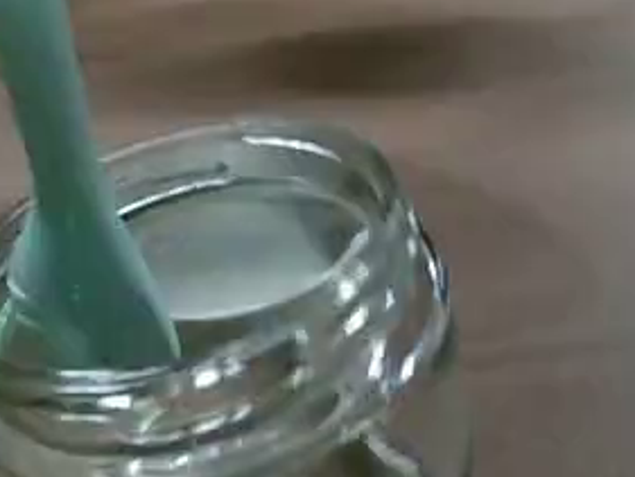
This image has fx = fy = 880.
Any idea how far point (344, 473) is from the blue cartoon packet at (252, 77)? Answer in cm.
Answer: Not in the image.
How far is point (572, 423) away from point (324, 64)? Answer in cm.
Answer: 23.3 centimeters.
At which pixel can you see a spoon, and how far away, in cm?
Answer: (35, 77), 12.3 centimeters
